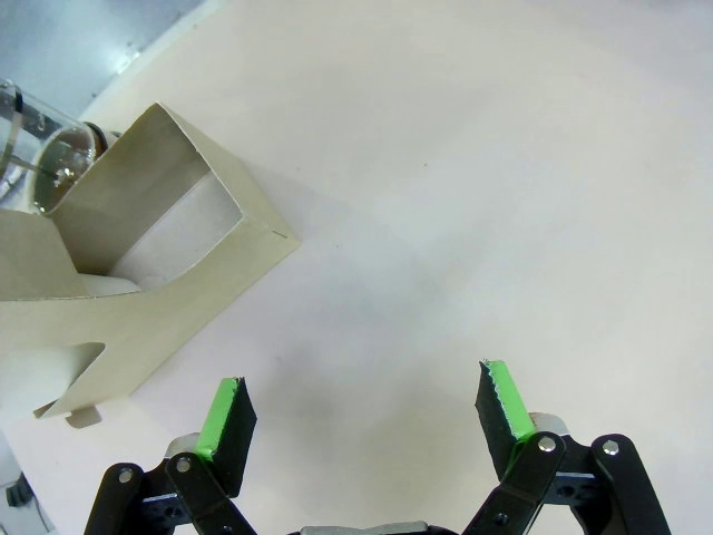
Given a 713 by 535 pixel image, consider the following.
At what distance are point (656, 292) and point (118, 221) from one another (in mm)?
359

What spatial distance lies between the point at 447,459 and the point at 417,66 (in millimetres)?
261

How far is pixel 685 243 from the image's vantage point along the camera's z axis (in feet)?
0.710

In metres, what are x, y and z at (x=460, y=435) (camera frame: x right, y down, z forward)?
(0.065, 0.100, 0.231)

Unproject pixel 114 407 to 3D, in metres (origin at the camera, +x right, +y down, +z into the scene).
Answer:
(-0.190, 0.105, 0.266)

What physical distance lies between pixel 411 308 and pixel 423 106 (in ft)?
0.432

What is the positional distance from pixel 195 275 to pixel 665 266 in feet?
0.953

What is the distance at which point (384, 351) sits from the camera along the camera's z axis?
9.50 inches

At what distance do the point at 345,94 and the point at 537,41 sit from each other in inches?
5.83

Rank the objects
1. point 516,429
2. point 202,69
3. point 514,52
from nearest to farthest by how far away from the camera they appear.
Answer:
point 516,429 < point 514,52 < point 202,69

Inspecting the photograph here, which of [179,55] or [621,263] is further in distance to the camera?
[179,55]

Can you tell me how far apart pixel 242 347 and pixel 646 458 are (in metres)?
0.294

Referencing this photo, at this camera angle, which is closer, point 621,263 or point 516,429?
point 516,429

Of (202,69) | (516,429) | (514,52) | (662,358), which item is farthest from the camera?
(202,69)

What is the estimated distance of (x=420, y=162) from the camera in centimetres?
24.6

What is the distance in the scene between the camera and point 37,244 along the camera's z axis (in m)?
0.152

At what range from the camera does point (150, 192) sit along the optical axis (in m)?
0.232

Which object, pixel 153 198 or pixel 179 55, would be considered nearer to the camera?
pixel 153 198

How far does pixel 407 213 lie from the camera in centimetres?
24.5

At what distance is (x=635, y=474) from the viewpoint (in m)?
0.074

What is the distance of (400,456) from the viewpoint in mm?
235

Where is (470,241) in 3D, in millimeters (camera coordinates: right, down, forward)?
(70, -19, 239)

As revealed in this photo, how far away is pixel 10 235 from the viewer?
0.133 metres
